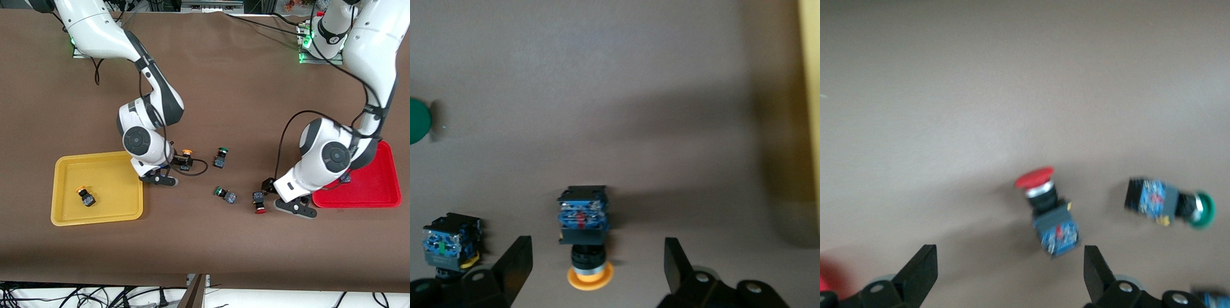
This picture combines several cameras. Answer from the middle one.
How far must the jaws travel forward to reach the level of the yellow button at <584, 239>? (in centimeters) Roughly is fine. 3 cm
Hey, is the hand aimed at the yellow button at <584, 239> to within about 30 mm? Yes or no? yes
